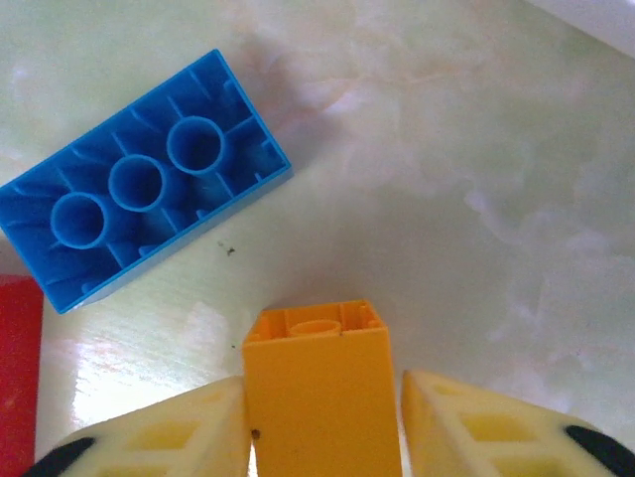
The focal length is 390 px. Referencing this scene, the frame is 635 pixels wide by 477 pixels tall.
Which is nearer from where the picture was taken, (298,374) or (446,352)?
(298,374)

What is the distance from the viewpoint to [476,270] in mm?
114

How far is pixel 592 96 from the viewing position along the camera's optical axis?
0.369ft

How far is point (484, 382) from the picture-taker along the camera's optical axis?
11.5 cm

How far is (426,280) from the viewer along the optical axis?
114 mm

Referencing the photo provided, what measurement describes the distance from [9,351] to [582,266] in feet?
0.531

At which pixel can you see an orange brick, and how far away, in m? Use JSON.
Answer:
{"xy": [317, 427], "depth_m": 0.080}

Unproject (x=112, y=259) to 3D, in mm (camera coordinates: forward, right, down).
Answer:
(100, -54, 5)

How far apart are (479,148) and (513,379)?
7.0 cm

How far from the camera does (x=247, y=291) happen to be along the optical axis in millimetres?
113

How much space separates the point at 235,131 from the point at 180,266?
0.144ft

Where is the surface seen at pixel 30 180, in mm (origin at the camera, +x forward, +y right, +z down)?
(89, -67, -14)

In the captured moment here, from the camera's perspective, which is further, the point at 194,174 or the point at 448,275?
the point at 448,275

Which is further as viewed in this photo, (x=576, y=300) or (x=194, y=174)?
(x=576, y=300)

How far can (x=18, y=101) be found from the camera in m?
0.109

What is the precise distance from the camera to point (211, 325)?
0.113m

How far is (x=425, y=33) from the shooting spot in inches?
4.35

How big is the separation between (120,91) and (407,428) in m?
0.116

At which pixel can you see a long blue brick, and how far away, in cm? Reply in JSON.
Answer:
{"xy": [139, 184], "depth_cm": 9.2}
